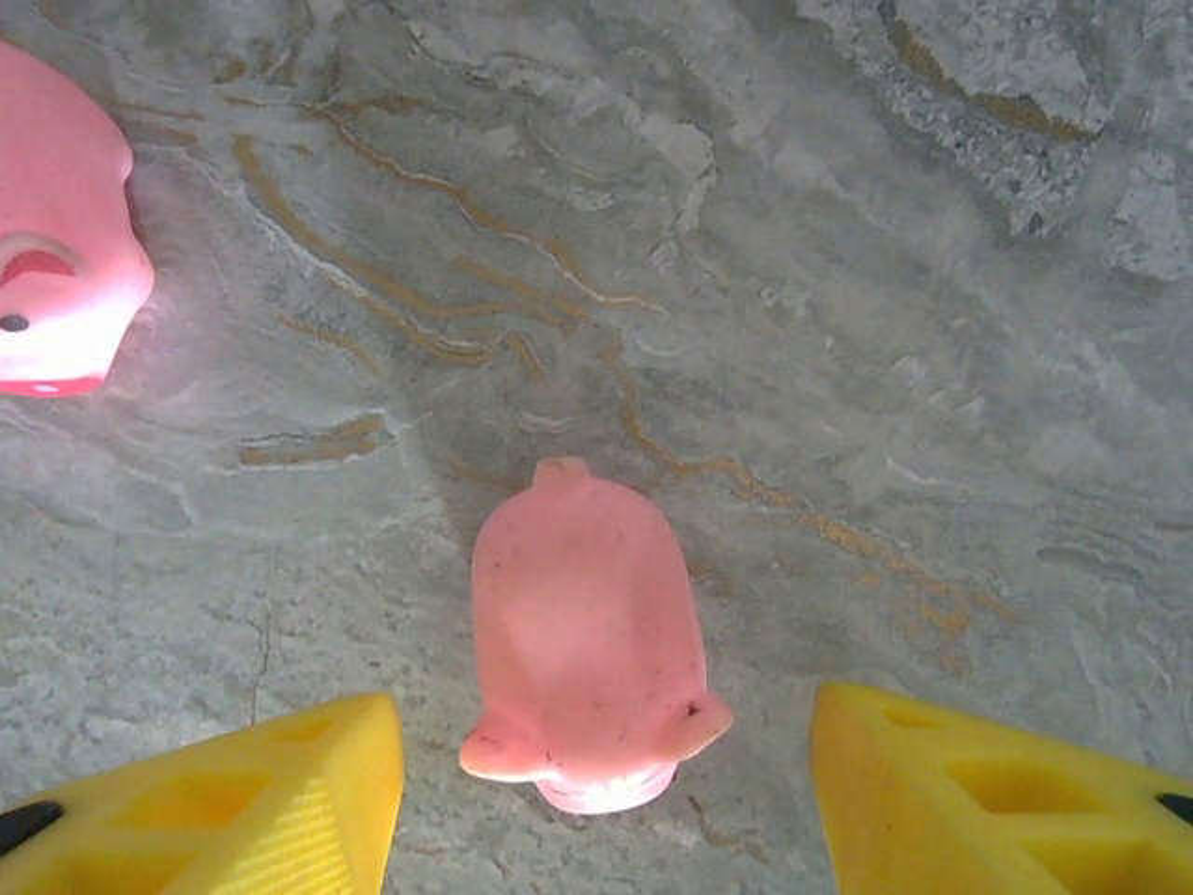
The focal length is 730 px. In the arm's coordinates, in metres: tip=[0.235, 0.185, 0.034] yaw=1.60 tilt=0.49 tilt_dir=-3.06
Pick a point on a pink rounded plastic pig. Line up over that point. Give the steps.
Pink rounded plastic pig: pixel (588, 625)
Spot straight below the gripper: (607, 723)
Error right in the picture ≈ -0.002 m
Error up in the picture ≈ 0.013 m
Picture right, in the arm's axes = (cos(yaw), sin(yaw)) = (cos(1.60), sin(1.60)) = (-0.029, 1.000)
Picture up, in the arm's axes = (-sin(yaw), cos(yaw)) = (-1.000, -0.029)
Move = error right * picture right + error up * picture up = -0.002 * (-0.029, 1.000) + 0.013 * (-1.000, -0.029) = (-0.013, -0.002) m
New position = tip + move = (0.235, 0.185) + (-0.013, -0.002) = (0.222, 0.183) m
Distance to move = sqrt((-0.013)^2 + (-0.002)^2) = 0.013 m
Lined up to begin with (within 0.02 m)? 0.013 < 0.02, so yes
